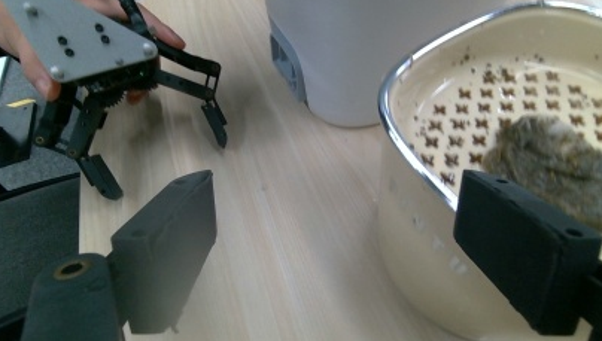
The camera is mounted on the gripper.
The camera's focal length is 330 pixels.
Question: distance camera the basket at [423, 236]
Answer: 142 millimeters.

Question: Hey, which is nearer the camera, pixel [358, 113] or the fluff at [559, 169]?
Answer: The fluff at [559, 169].

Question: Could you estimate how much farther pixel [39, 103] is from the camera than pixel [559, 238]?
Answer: 1292 millimeters.

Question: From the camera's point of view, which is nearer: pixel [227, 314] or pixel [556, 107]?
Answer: Pixel [556, 107].

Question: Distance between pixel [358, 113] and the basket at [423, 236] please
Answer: 156 millimeters.

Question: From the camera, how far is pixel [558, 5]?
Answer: 164 millimeters.

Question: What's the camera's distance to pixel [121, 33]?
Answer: 207 millimeters.

